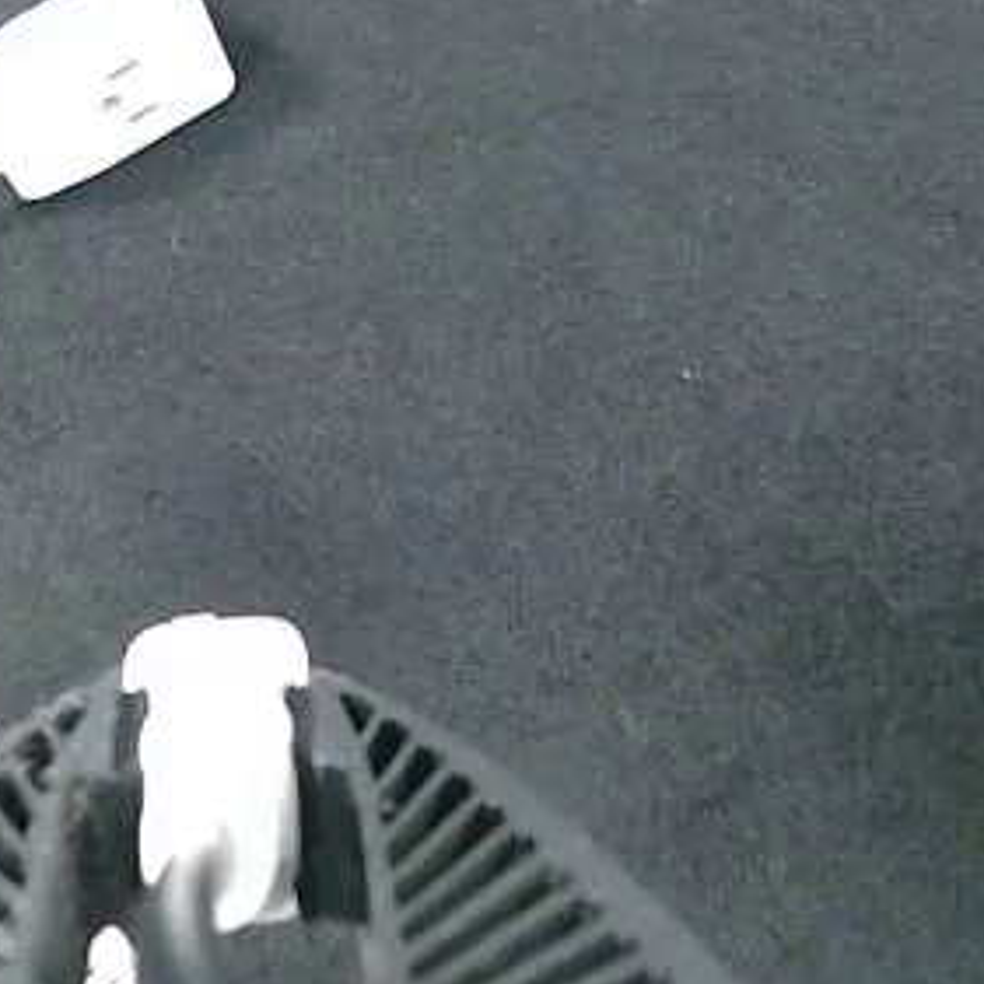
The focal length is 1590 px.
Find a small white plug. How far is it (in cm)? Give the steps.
Pixel: (218, 793)
Edge pixels: (141, 772), (295, 772)
Size in the image = 295 - 141 = 154 px
True size ≈ 1.2 cm
Distance from the camera = focal length · true size / size in the image = 1590 · 1.2 / 154 = 12.4 cm
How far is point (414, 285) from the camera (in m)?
0.275
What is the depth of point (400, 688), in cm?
24.0
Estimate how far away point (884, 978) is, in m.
0.204
